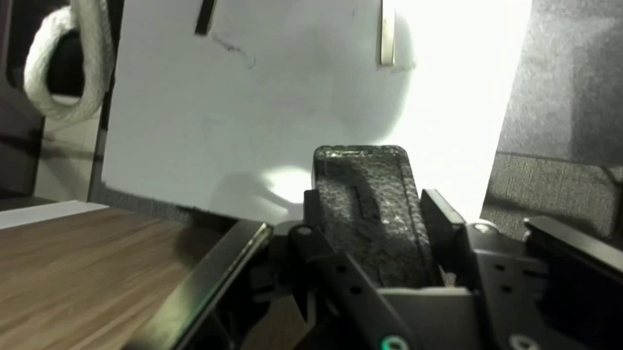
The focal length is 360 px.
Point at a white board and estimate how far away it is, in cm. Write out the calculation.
Pixel: (234, 97)
Edge pixels: (110, 111), (504, 111)
Size in the image = 504 - 110 = 394 px
Real size: about 30.1 cm
Depth = focal length * real size / size in the image = 360 * 30.1 / 394 = 27.5 cm
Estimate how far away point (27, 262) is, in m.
0.71
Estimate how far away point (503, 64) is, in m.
0.24
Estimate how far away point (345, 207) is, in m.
0.15
